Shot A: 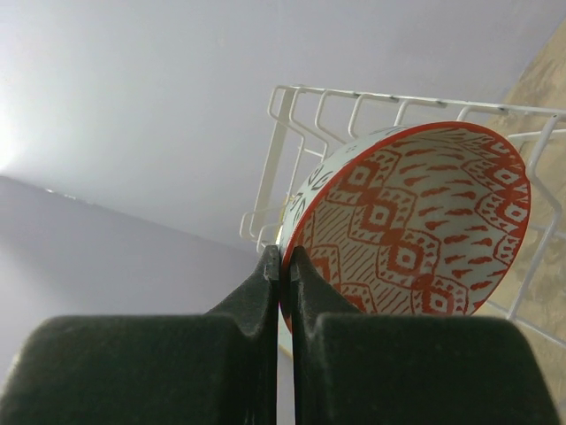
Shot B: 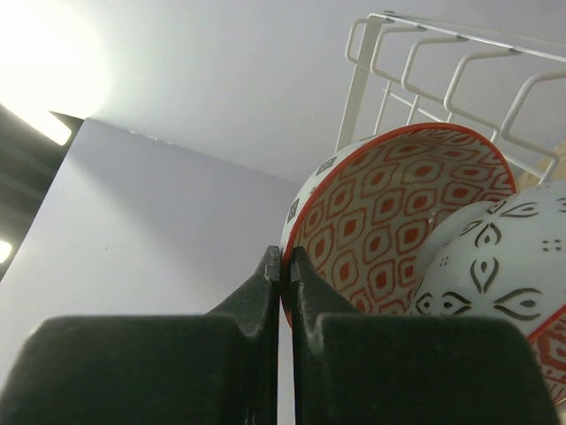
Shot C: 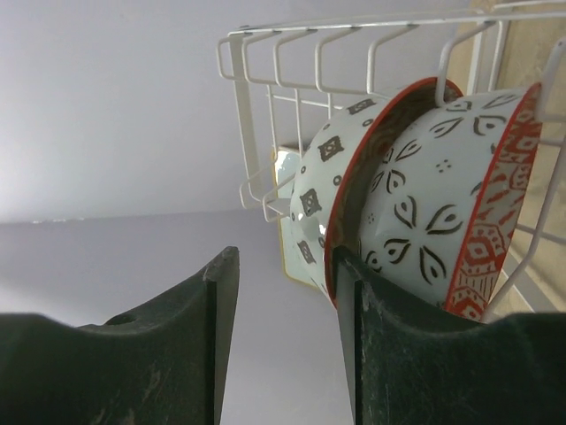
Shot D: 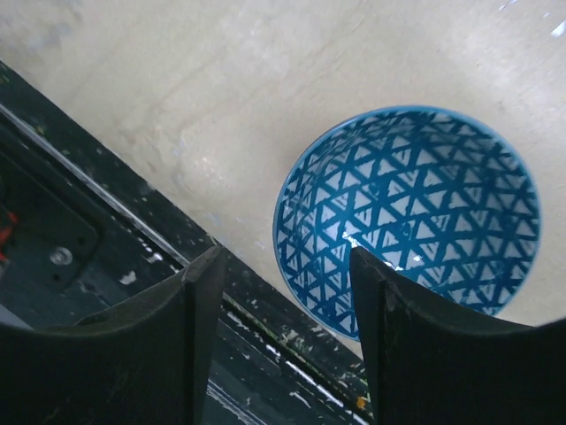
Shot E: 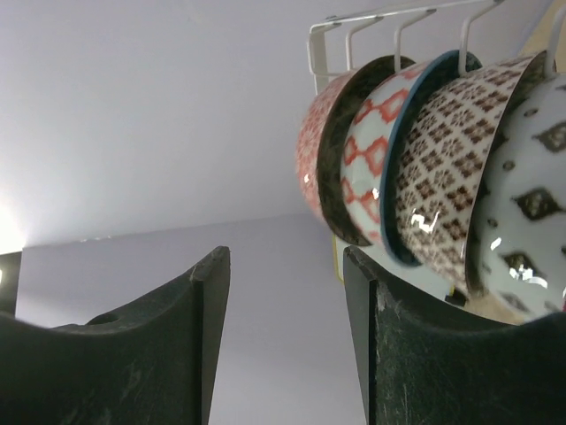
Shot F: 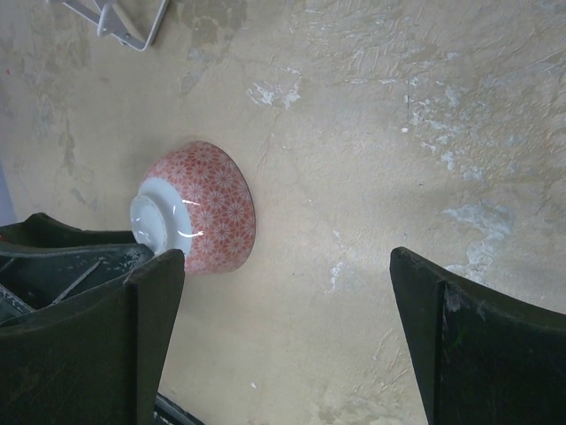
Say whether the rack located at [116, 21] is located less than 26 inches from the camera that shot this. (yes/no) yes
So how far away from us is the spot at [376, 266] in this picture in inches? 8.7 inches
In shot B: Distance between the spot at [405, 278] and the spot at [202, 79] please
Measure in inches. 17.7 inches
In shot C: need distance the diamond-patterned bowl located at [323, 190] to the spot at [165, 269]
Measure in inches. 26.8 inches
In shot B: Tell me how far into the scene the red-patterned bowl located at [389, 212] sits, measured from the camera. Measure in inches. 6.8 inches
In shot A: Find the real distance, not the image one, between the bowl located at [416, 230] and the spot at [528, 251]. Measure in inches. 4.3 inches
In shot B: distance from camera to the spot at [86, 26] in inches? 19.4 inches
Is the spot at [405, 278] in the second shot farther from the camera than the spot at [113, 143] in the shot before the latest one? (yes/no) no
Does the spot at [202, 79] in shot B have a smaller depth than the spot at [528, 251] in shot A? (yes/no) no
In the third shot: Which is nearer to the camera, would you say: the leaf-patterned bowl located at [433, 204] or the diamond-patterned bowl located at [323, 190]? the leaf-patterned bowl
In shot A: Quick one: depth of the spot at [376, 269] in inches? 7.1 inches
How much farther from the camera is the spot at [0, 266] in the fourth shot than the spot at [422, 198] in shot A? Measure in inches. 3.9 inches
